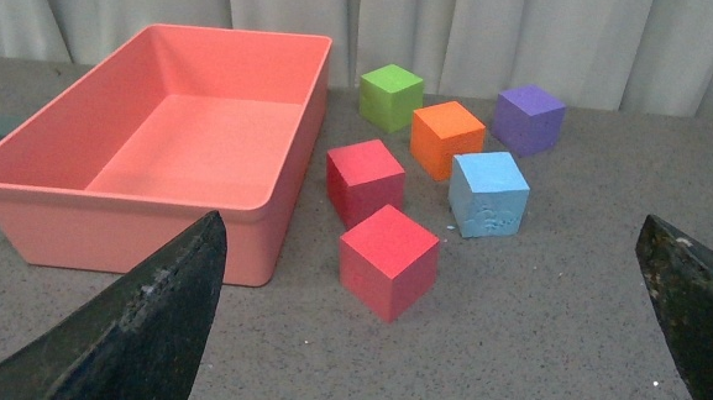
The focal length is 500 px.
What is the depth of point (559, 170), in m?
0.59
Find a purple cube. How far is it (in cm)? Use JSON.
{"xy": [529, 115], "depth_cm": 57.6}
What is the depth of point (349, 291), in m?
0.42
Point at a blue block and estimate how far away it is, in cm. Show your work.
Position in the image: (488, 188)
Endpoints: (486, 154), (491, 235)
Size in pixels = sqrt((491 - 486)**2 + (235 - 154)**2) = 81 px
True size ~ 8.1 cm
Depth = focal length * true size / size in pixels = 500 * 8.1 / 81 = 50.0 cm
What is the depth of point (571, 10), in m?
0.64
